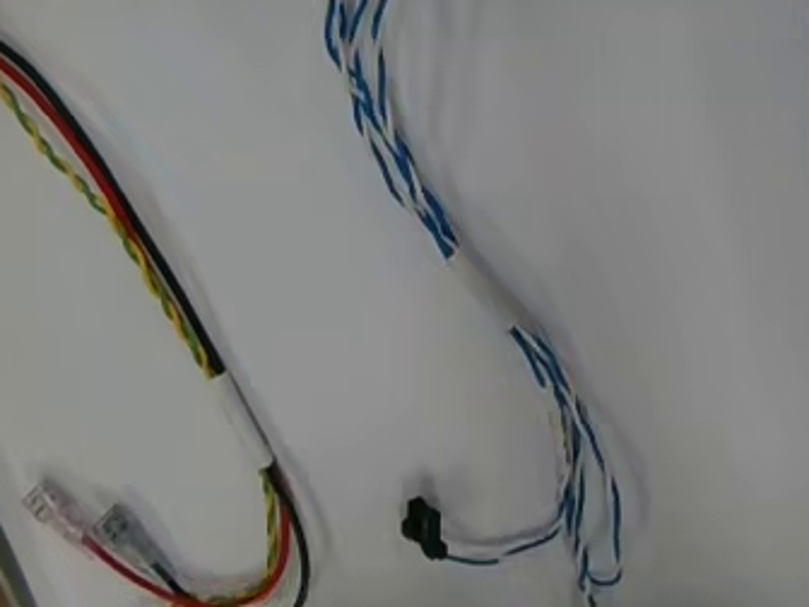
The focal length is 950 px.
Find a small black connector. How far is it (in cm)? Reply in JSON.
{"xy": [417, 521], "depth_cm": 21.4}
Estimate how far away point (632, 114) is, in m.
0.179
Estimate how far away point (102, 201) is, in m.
0.200
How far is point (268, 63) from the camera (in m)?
0.186
